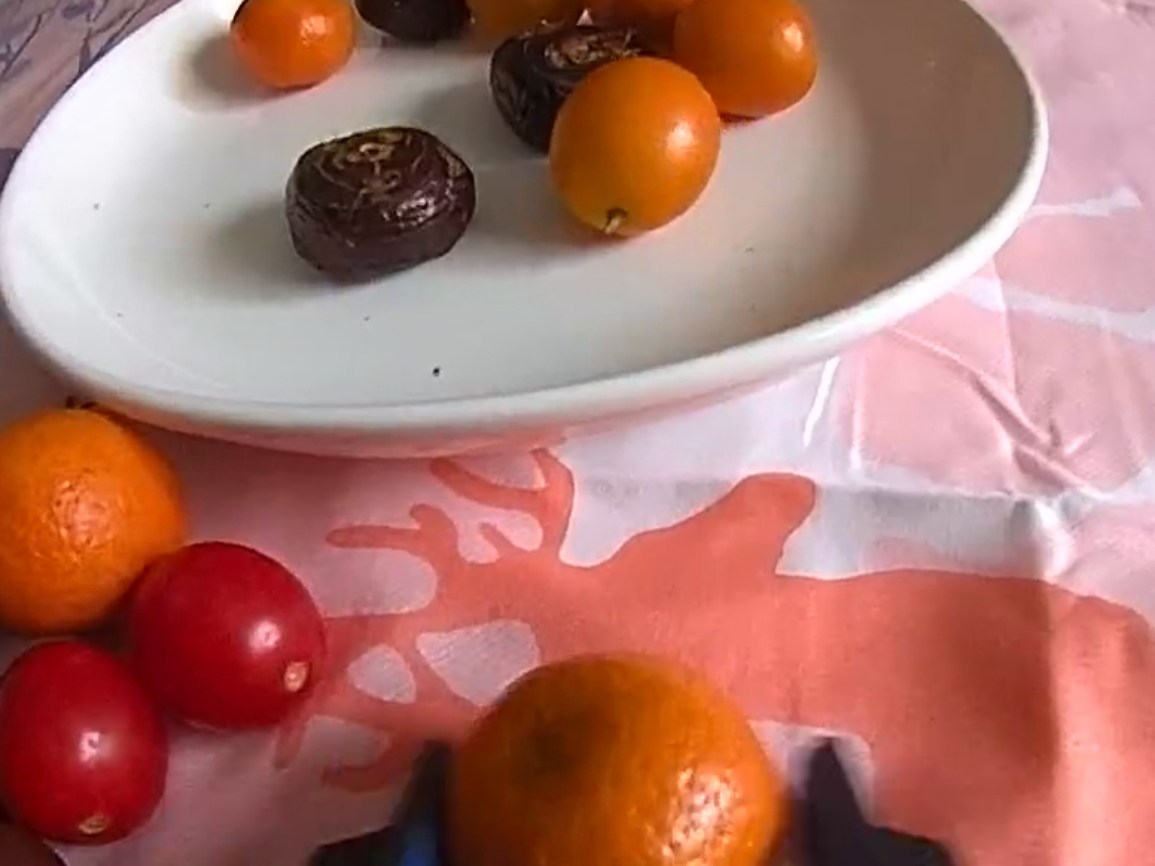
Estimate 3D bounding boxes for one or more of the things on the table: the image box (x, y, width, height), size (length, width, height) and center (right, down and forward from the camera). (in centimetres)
- red cherry tomato: [128, 542, 198, 187]; [3.0, 2.2, 2.3]; [-5.2, 3.3, 13.0] cm

